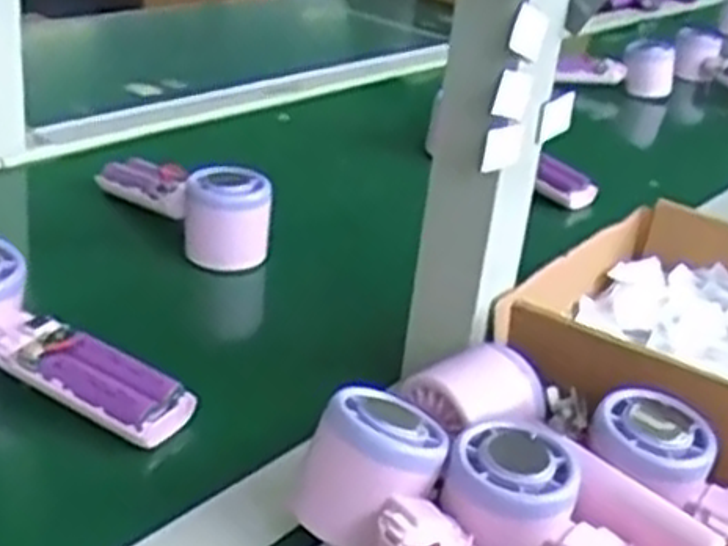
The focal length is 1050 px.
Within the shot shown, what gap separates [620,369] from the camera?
0.509 metres

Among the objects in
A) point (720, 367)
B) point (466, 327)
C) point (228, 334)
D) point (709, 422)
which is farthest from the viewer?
point (228, 334)

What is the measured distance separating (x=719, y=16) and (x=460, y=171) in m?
1.128

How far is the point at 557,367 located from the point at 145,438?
0.208 metres

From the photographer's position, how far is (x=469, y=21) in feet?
1.565

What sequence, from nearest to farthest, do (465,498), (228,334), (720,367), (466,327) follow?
(465,498) → (466,327) → (720,367) → (228,334)

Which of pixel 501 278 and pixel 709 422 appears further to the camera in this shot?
pixel 501 278

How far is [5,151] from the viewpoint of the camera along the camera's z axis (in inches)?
31.49

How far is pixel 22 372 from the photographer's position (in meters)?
0.532

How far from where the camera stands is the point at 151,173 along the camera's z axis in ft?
2.445

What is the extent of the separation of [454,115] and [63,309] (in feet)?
1.332

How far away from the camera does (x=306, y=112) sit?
95.2cm

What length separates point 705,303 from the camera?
636mm

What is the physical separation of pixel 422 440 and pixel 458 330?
0.106 m

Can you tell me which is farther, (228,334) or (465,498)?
(228,334)

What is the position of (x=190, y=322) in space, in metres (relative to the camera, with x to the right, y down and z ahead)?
(-0.122, 0.035, 0.745)

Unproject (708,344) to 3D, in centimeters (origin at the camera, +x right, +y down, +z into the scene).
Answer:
(20.4, 4.2, 61.5)

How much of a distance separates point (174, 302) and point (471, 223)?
12.08 inches

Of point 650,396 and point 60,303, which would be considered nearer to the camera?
point 650,396

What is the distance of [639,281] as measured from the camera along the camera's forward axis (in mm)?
645

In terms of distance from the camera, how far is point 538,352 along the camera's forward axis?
1.740ft

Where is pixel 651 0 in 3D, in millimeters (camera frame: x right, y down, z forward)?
(427, -404, 1544)

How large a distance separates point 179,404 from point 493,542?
17.8cm
